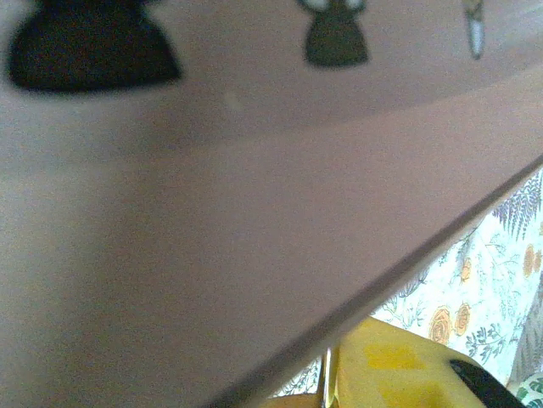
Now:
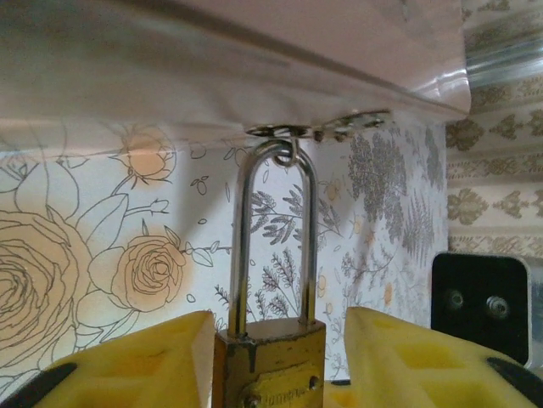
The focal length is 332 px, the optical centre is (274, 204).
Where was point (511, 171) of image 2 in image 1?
out of view
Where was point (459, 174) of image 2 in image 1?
out of view
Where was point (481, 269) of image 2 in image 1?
moved
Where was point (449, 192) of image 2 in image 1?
out of view
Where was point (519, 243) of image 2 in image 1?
out of view
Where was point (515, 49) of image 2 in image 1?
out of view
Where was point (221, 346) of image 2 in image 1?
moved
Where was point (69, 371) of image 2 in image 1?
on the gripper
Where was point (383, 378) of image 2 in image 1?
on the gripper
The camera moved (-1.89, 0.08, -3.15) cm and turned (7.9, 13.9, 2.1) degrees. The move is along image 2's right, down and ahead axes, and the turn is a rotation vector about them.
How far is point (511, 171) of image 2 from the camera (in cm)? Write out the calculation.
In image 1: out of view, so can't triangulate
Estimated depth ≈ 57.5 cm
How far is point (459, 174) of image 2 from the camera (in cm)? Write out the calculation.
In image 1: out of view, so can't triangulate
Estimated depth ≈ 62.6 cm
